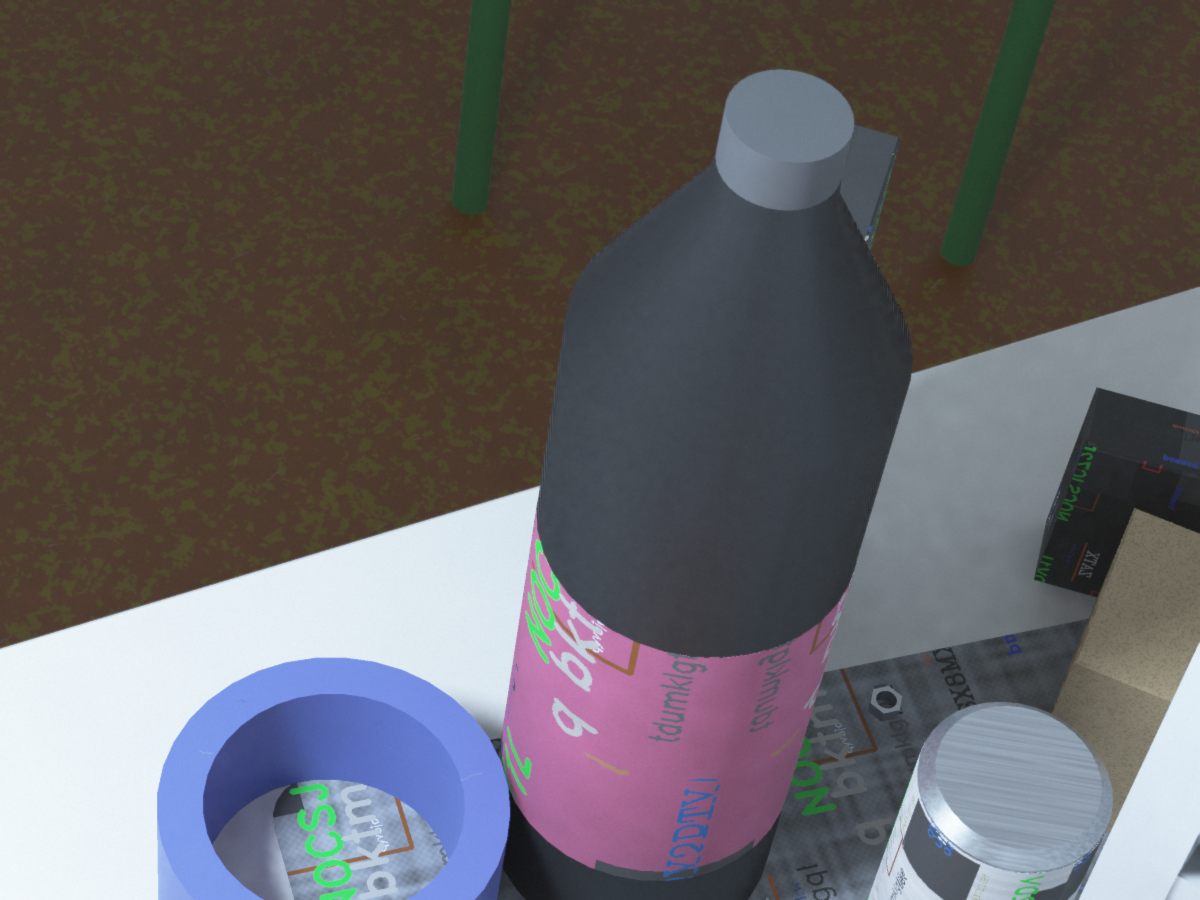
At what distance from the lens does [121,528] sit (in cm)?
202.2

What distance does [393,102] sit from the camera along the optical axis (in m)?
2.307

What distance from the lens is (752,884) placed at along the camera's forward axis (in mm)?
897

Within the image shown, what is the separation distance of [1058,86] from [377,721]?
5.333 ft

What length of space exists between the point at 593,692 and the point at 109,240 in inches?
57.21

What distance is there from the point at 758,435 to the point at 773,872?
247 millimetres

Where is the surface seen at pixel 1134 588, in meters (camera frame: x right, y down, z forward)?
(0.164, 0.042, 0.899)

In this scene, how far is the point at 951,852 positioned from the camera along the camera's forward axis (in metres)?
0.774

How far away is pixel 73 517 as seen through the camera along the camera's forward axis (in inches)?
79.64

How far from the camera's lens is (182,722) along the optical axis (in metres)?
0.922

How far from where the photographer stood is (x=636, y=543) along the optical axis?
740 mm

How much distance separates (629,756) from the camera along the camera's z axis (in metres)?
0.809

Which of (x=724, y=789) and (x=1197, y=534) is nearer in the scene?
(x=724, y=789)

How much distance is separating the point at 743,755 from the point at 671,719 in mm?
32

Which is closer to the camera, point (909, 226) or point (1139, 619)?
point (1139, 619)

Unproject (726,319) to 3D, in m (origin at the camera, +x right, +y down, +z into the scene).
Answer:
(0.030, -0.031, 0.694)

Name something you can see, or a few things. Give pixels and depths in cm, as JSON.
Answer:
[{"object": "bottle", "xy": [700, 515], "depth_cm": 72.2}]

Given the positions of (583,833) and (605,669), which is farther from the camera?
(583,833)
